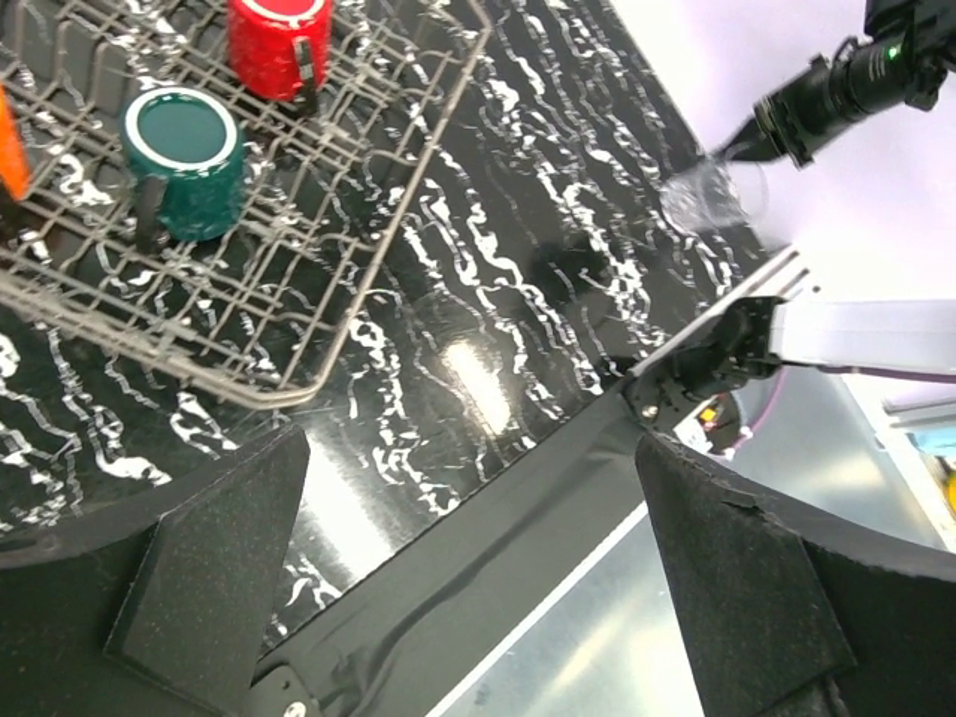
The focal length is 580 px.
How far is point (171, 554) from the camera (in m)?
0.082
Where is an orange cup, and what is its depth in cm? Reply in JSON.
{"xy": [15, 171], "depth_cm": 41.5}
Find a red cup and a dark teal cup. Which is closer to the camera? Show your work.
Red cup: at (277, 36), depth ≈ 47.3 cm
Dark teal cup: at (181, 135), depth ≈ 41.2 cm
Depths: 41.2 < 47.3
Closer to the camera: dark teal cup
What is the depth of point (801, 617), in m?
0.076
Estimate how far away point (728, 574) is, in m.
0.098
